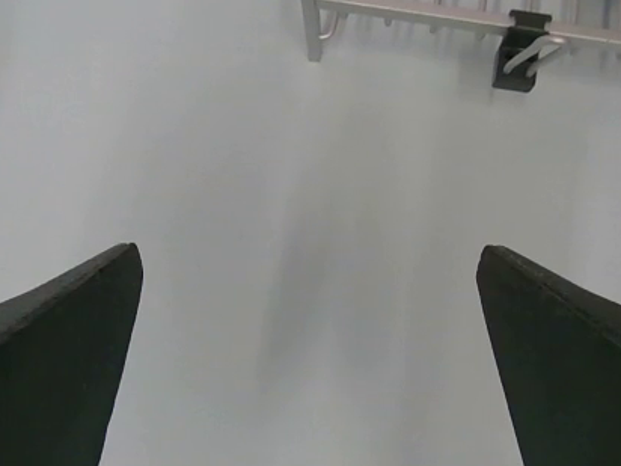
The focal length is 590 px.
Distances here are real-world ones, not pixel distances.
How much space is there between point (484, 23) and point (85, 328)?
23.0 centimetres

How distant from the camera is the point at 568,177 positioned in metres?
0.321

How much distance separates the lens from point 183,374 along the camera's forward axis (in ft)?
1.066

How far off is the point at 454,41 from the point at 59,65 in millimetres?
242

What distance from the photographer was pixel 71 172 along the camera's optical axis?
34.9 centimetres

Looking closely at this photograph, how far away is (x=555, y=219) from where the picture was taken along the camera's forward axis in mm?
318

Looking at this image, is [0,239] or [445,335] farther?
[0,239]

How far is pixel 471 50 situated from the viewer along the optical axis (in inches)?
13.28

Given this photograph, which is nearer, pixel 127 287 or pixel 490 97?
pixel 127 287

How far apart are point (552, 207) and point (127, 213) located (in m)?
0.239

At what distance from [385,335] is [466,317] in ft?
0.145

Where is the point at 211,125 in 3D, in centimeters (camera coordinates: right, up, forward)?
(-5.8, 6.4, 34.5)

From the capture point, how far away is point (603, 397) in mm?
87

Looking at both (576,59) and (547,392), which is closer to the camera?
(547,392)

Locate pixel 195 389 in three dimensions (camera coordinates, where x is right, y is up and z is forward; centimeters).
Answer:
(-6.2, -8.4, 32.3)

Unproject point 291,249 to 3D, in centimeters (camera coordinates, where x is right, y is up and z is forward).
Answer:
(-1.0, -0.9, 33.0)

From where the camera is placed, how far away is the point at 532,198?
0.321 metres

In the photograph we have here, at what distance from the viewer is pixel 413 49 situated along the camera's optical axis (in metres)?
0.341

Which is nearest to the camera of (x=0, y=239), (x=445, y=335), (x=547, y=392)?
(x=547, y=392)

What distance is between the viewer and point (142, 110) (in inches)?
13.80

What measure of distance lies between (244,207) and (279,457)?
5.30 inches

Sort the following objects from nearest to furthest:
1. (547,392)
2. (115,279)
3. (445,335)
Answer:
(547,392) < (115,279) < (445,335)

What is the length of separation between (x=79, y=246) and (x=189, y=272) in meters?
0.068
